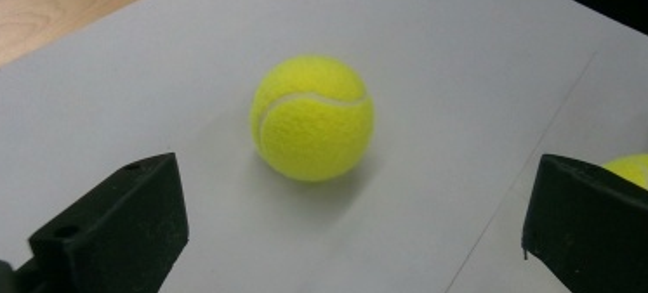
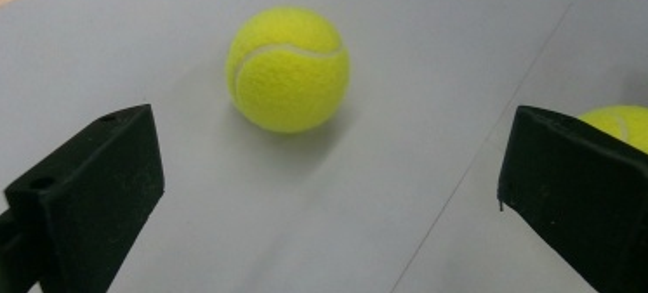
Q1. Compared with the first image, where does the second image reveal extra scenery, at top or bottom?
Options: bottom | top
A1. bottom

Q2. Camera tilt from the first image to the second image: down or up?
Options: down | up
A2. down

